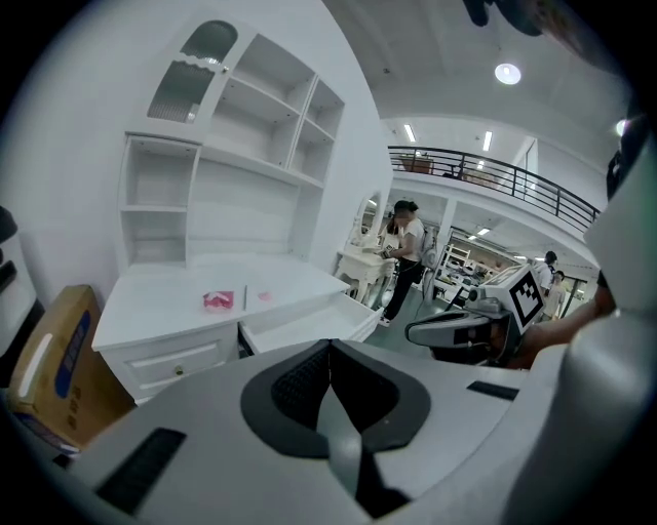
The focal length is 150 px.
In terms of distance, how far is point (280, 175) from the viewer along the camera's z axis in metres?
0.807

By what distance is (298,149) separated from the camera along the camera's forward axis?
0.927 metres

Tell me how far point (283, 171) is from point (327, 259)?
1.093 metres

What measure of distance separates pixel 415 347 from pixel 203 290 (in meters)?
2.063

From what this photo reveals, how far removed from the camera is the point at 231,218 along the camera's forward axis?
2.650 ft

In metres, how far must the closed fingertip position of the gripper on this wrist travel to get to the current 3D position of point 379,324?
2.061

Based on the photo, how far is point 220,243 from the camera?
80.4 cm

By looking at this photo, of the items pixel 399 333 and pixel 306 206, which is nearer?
pixel 306 206

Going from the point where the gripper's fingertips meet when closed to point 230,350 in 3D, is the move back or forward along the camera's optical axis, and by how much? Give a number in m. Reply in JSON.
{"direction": "forward", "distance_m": 0.304}

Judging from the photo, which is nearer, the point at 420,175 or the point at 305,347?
the point at 305,347

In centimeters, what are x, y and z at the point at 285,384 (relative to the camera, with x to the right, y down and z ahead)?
(-1.9, 5.5, 5.9)

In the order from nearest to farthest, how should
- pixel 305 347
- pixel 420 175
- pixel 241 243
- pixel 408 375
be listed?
pixel 408 375
pixel 305 347
pixel 241 243
pixel 420 175

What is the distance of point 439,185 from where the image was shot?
316.2 cm

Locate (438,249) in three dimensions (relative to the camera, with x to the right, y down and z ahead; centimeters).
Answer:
(274.4, -35.1, 333.1)

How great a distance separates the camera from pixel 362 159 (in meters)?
1.490

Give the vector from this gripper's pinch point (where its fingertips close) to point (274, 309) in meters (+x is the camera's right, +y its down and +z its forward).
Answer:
(-0.184, 0.099, 0.387)

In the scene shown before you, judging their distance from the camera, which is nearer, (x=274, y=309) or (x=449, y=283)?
(x=274, y=309)

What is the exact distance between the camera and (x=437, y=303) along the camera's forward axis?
10.137 feet

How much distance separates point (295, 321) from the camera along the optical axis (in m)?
0.656

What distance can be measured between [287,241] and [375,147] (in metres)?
1.574

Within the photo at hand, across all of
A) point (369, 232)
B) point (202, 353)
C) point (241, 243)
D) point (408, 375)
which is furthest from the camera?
point (369, 232)

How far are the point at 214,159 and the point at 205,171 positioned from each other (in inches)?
3.08

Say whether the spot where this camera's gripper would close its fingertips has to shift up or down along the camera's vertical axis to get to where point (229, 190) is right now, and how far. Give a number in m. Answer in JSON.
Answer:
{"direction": "up", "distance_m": 0.467}

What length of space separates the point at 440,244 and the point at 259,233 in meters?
3.988

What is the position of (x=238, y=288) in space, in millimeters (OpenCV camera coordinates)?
(-335, 94, 540)

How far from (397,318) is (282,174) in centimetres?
232.3

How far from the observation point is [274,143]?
75.2cm
